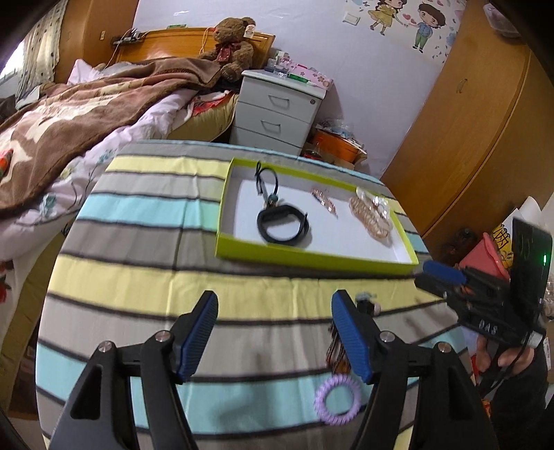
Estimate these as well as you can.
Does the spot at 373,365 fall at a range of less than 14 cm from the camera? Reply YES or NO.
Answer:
YES
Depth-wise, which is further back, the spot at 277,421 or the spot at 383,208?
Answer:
spot at 383,208
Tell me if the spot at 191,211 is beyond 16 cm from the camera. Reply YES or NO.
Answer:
YES
